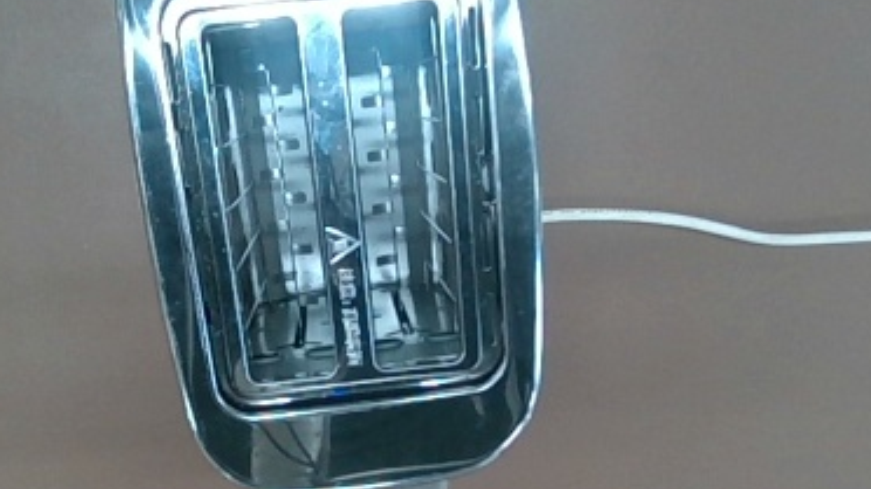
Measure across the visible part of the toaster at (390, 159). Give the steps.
Physical size ≈ 15.0 cm
Edge pixels: (141, 188), (534, 143)
Size in the image = √((534 − 141)² + (188 − 143)²) = 396 px
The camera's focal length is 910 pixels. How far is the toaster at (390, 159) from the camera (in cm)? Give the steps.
Depth = focal length × physical size ÷ size in the image = 910 × 15.0 ÷ 396 = 34.5 cm
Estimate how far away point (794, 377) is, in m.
0.561
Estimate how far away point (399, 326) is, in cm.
42.7
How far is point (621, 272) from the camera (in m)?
0.541
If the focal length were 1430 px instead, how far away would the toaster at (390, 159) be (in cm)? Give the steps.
Depth = focal length × physical size ÷ size in the image = 1430 × 15.0 ÷ 396 = 54.2 cm
